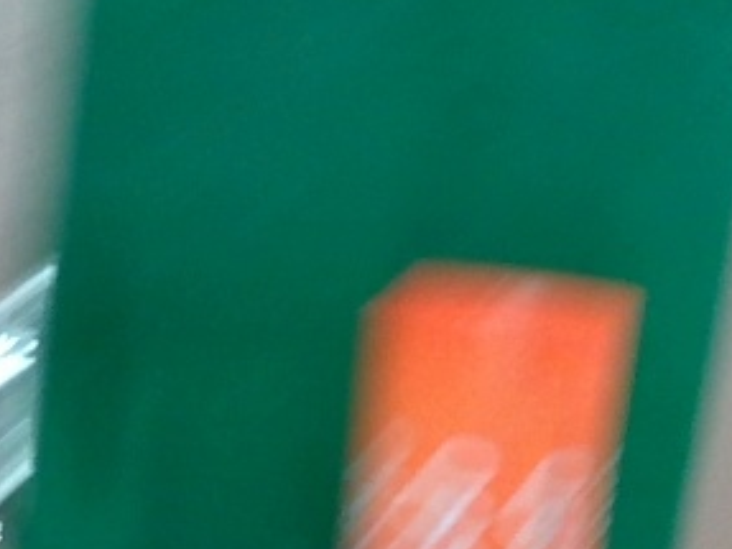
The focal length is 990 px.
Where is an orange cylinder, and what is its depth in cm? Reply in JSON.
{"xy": [493, 381], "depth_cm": 19.7}
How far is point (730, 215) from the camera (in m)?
0.207
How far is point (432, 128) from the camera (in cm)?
19.9
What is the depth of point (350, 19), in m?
0.194
